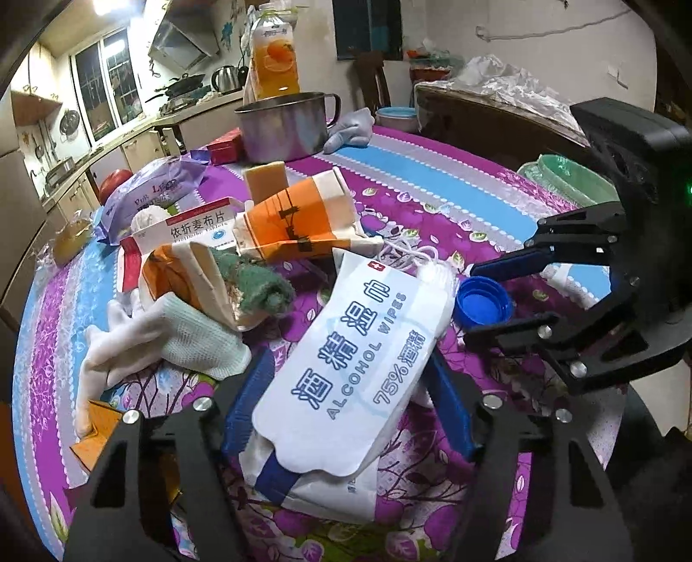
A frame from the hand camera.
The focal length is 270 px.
Q1. Does point (413, 490) lie farther from the camera than point (128, 279)?
(a) Yes
(b) No
A1. (b) No

Q2. So how far is point (413, 490) from point (331, 426)?
(a) 2.8 cm
(b) 6.1 cm
A2. (b) 6.1 cm

Q3. Estimate depth: point (331, 426).
(a) 3.1 cm
(b) 4.9 cm
(c) 7.7 cm
(d) 2.0 cm
A3. (c) 7.7 cm

Q4. Estimate how far from the lens point (150, 139) is.
(a) 173.7 cm
(b) 84.0 cm
A4. (a) 173.7 cm

Q5. Need the closer of point (322, 435) and point (480, 277) to the camera.
(a) point (480, 277)
(b) point (322, 435)
A5. (b) point (322, 435)

